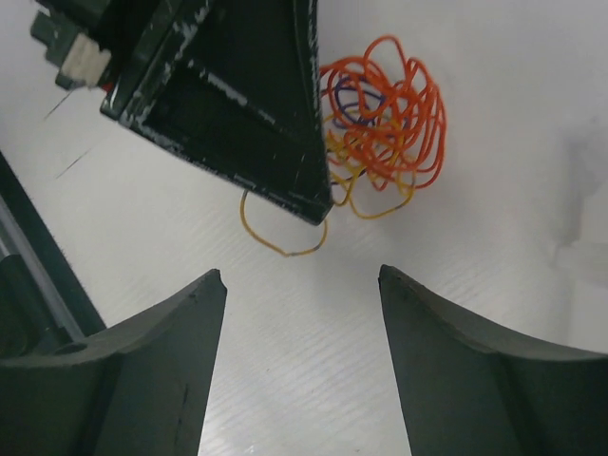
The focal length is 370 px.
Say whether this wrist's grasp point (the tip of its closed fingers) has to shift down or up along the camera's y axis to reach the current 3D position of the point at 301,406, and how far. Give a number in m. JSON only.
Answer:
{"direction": "down", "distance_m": 0.086}

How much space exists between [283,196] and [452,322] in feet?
0.234

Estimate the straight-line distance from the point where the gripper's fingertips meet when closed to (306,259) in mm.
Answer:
69

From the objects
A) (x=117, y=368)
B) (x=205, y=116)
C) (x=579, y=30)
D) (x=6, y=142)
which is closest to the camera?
(x=117, y=368)

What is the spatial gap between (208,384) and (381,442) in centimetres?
13.5

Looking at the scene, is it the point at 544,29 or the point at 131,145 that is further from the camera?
the point at 131,145

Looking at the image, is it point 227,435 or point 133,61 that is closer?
point 133,61

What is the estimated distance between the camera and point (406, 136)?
19.2 cm

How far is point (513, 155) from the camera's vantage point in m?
0.193

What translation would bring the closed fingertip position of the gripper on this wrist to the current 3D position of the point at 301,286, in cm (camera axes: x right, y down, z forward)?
(-0.1, 1.4, 7.0)

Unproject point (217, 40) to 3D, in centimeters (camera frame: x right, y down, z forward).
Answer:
(-2.4, -5.3, 10.1)

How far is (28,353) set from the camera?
0.256 meters

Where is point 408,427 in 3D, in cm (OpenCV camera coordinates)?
(3.2, 6.1, 11.5)

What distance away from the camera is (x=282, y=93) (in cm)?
11.7

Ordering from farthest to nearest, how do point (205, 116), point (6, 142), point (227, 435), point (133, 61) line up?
point (6, 142) > point (227, 435) > point (205, 116) > point (133, 61)

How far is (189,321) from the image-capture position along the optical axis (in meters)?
0.103

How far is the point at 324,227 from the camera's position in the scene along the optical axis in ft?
0.708

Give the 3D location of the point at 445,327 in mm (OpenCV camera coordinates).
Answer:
(33, 22, 87)

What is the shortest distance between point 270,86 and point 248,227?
0.398ft

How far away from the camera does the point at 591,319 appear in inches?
7.28

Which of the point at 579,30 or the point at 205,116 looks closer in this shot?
the point at 205,116

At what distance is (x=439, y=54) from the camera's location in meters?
0.200

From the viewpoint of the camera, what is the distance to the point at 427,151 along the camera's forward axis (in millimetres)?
199

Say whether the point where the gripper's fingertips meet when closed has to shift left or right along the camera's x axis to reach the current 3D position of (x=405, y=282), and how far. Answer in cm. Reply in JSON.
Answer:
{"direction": "right", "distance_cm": 3.5}

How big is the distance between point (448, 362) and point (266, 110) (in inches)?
3.44

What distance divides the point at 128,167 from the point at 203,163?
0.533 ft

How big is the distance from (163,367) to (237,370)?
0.154 metres
